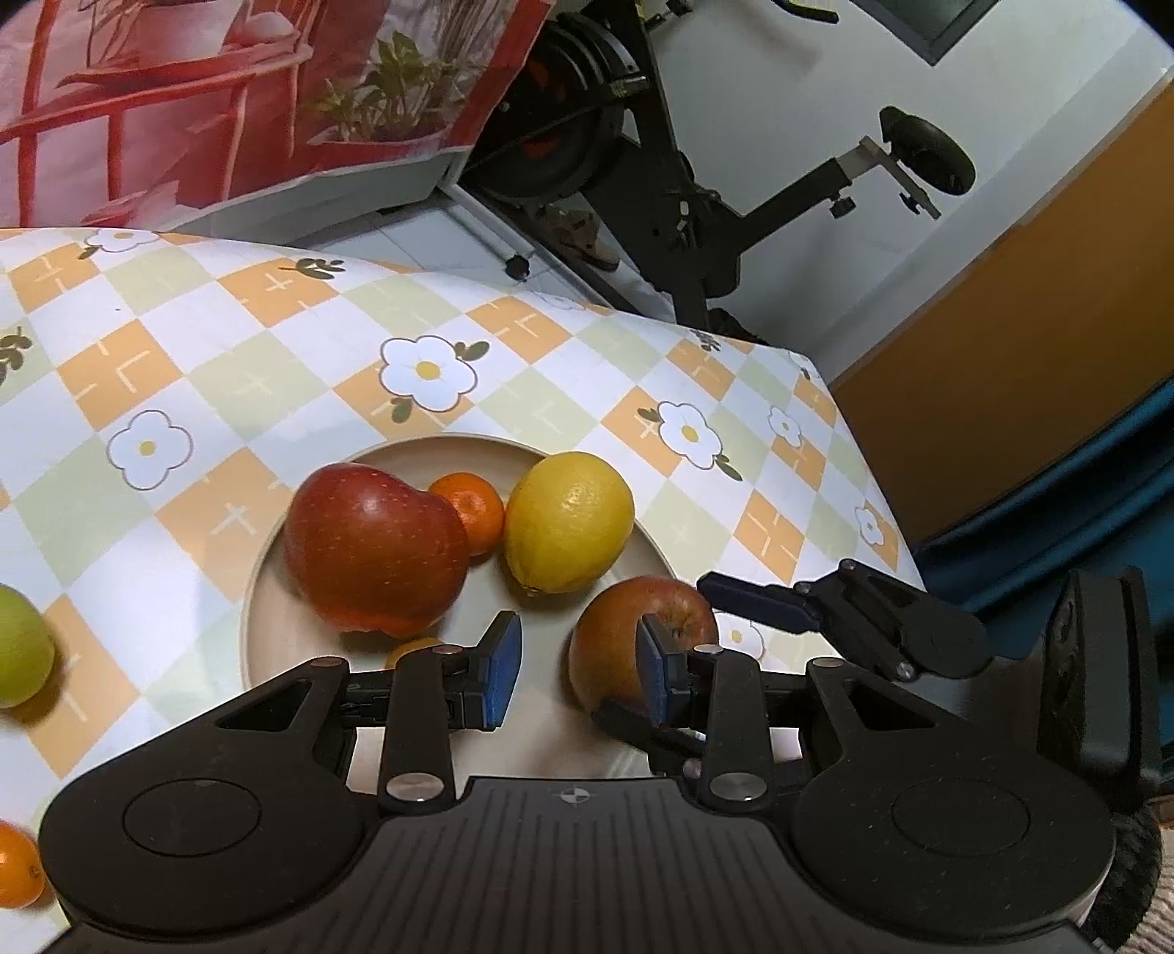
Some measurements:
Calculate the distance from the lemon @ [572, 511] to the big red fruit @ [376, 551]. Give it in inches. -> Close to 3 inches.
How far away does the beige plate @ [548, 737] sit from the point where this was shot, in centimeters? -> It's roughly 22 centimeters from the lens.
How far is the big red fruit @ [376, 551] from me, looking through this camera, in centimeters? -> That's 17 centimeters.
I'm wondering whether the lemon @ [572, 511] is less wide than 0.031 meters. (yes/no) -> no
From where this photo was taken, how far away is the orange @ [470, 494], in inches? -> The orange @ [470, 494] sits about 9 inches away.
